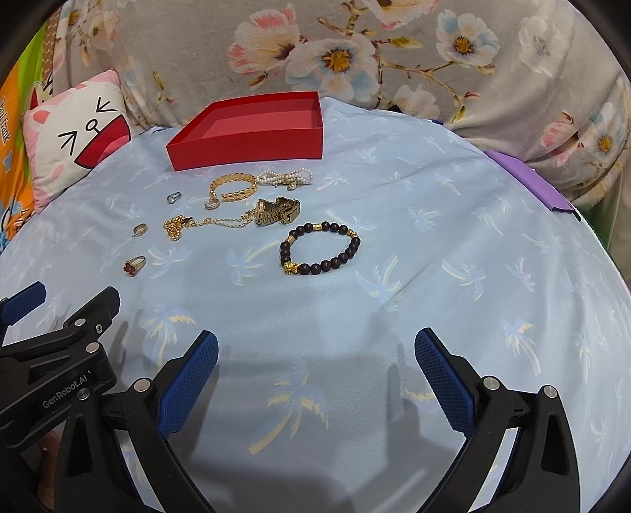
Check whether point x=464, y=247 lies at a greater depth than point x=413, y=75. (yes/no)

No.

Can you tell how much farther the camera is from point x=140, y=139 than from point x=372, y=171?

4.8 inches.

Can you tell me whether point x=444, y=437 or point x=327, y=106 is closer to the camera?

Point x=444, y=437.

What's the range from the camera to point x=487, y=249?

8.1 inches.

